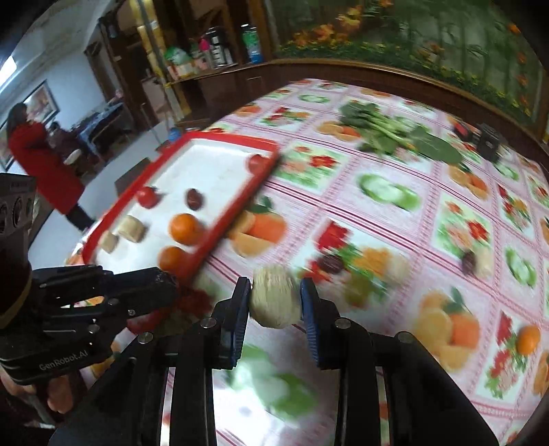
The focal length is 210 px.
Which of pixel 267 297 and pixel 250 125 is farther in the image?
pixel 250 125

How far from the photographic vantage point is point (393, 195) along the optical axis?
22.5cm

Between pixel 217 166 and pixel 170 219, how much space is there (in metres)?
0.113

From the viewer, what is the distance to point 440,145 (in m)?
0.266

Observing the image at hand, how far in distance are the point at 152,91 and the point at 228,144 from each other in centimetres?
449.4

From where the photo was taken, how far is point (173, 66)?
4.305ft

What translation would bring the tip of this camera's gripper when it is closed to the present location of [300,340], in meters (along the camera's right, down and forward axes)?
(0.021, 0.056, 0.027)

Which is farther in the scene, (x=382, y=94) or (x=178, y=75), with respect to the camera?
(x=178, y=75)

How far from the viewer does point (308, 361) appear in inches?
5.67

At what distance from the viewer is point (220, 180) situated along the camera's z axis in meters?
0.291

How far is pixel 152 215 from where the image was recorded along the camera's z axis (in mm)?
274

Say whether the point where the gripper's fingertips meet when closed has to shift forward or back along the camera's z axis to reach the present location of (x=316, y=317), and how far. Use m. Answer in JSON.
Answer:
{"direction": "back", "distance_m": 0.047}

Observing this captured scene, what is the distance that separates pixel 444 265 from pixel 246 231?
221mm

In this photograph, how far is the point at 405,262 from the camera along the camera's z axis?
17.2 cm

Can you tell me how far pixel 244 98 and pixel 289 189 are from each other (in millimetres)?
1358

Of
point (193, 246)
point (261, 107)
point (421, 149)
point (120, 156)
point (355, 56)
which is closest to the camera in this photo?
point (193, 246)

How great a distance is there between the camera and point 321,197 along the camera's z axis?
0.245m

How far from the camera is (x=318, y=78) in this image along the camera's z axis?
39.69 inches

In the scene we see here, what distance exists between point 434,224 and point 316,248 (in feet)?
0.481

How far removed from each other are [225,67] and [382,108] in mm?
1394

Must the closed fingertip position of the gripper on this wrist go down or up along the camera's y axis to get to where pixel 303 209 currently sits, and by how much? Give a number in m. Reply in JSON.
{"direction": "up", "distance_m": 0.059}

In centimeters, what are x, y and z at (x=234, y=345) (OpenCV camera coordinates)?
(-1.5, 4.4, 7.0)

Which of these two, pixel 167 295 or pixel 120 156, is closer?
pixel 167 295

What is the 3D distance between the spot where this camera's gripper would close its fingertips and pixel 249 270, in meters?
0.079

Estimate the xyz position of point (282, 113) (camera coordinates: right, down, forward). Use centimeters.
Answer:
(2.1, -24.8, 40.6)

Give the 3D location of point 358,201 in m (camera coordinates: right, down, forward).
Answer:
(0.099, -0.032, 0.230)

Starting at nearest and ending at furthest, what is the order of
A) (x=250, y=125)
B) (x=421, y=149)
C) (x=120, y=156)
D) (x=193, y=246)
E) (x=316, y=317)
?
(x=316, y=317) → (x=193, y=246) → (x=421, y=149) → (x=250, y=125) → (x=120, y=156)
